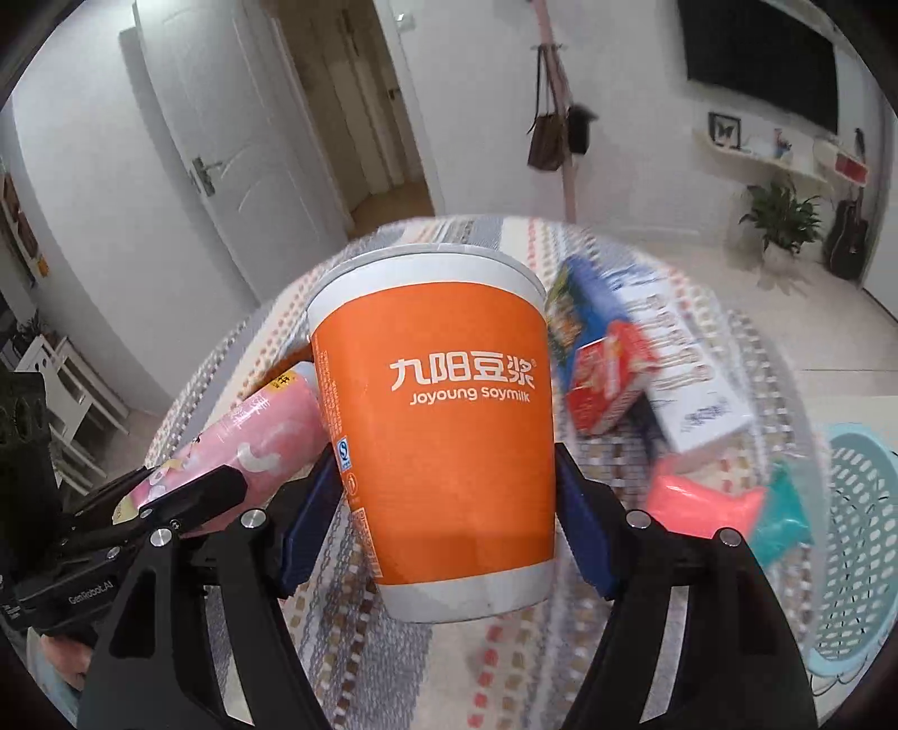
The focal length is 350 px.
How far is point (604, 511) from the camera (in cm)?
7.7
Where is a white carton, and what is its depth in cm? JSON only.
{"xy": [691, 388], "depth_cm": 14.6}
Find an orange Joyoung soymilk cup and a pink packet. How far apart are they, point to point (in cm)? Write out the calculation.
Orange Joyoung soymilk cup: at (444, 427), depth ≈ 8.3 cm
Pink packet: at (702, 506), depth ≈ 10.9 cm
Gap across the image ≈ 11.7 cm
Depth gap = 10.9 − 8.3 = 2.6 cm
Distance = √(gap across the image² + depth gap²) = √(11.7² + 2.6²) = 12.0 cm
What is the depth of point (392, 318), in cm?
8.7
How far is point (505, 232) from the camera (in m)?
0.329
